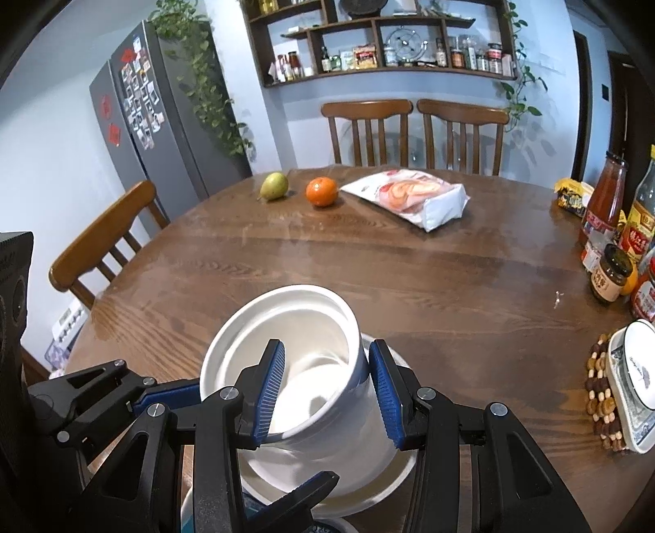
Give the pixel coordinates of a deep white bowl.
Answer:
(290, 348)

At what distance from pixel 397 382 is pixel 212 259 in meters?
0.398

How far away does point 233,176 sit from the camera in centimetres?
135.4

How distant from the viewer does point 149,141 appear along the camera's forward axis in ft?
3.179

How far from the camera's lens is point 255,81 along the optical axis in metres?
1.004

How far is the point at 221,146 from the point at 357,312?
4.493ft

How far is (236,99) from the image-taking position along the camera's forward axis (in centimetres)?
110.2

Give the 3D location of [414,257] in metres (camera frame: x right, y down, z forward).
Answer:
(0.119, -0.030, 0.322)

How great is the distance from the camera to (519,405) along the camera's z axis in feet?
0.517

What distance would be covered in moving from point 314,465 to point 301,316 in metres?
0.095

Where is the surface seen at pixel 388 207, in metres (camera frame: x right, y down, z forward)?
(0.100, -0.116, 0.382)

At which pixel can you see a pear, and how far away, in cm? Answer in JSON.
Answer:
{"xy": [273, 185], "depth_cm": 49.5}

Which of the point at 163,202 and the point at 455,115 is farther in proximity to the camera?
the point at 163,202

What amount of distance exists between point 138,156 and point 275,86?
2.967 ft

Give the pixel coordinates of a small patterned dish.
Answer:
(634,369)

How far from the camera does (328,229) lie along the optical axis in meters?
0.402

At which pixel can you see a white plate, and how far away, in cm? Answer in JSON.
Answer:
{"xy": [368, 488], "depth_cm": 10.7}

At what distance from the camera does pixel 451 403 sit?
7.0cm

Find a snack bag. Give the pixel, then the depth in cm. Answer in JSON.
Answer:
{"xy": [409, 197], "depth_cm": 34.0}

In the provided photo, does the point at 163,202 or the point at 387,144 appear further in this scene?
the point at 163,202

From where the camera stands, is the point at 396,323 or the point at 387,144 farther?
the point at 387,144

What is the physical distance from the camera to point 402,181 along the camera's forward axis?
15.27 inches
